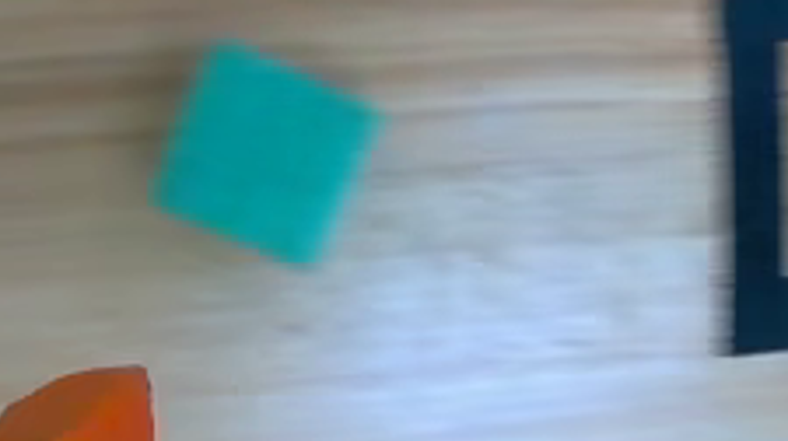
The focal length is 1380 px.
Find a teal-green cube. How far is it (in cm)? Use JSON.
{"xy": [267, 145], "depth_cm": 30.4}
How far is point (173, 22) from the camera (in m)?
0.335
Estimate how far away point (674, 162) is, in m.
0.360
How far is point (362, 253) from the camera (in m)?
0.352
